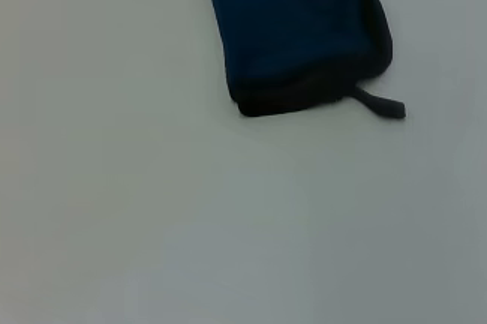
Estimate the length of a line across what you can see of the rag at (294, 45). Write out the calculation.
Real size ≈ 10.5 cm
Opposite edges: (225, 59), (387, 28)
Size in pixels = √((387 − 225)² + (59 − 28)²) = 165 px
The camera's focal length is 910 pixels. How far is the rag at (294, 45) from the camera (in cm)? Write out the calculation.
Depth = focal length × real size ÷ size in pixels = 910 × 10.5 ÷ 165 = 57.9 cm
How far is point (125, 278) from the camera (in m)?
0.515
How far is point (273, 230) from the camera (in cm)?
52.5
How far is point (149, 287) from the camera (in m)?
0.511
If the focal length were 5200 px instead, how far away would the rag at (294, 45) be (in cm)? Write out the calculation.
Depth = focal length × real size ÷ size in pixels = 5200 × 10.5 ÷ 165 = 330.9 cm
